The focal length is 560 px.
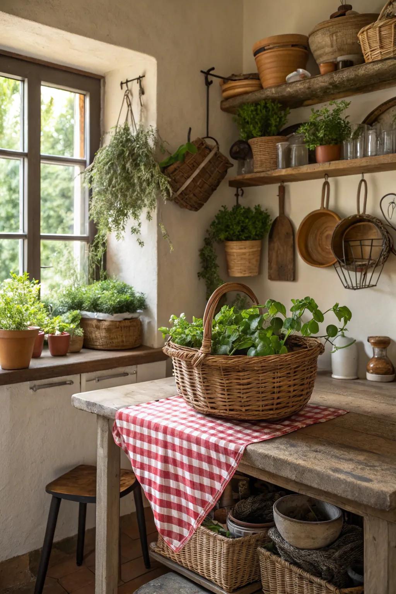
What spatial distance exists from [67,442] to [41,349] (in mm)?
440

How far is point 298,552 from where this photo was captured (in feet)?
6.05

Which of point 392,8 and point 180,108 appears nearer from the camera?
point 392,8

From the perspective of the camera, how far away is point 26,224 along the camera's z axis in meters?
2.82

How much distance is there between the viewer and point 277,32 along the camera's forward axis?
2.98 meters

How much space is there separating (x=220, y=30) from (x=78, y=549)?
2.70 meters

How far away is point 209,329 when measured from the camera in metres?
1.58

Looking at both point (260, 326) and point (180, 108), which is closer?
point (260, 326)

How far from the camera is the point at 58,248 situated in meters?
2.97

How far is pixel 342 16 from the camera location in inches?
98.3

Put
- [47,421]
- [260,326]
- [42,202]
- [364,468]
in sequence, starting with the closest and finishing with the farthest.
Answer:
[364,468], [260,326], [47,421], [42,202]

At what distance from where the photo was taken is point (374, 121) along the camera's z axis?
2.56 meters

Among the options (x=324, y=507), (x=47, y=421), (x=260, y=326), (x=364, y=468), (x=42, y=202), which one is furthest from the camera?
(x=42, y=202)

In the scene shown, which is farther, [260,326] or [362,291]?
[362,291]

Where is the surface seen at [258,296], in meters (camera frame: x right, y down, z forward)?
(0.34, 0.00, 3.15)

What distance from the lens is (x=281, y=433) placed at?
1.56 m

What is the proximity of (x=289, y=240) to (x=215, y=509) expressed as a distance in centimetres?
138

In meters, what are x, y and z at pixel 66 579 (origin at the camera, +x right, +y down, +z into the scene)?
(-0.55, 1.19, 2.36)

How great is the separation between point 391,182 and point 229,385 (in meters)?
1.45

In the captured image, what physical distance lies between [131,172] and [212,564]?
1.78 m

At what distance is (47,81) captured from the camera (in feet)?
9.34

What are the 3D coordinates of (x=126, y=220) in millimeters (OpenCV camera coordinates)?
(-375, -402, 2930)

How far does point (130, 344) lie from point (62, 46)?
4.85 ft
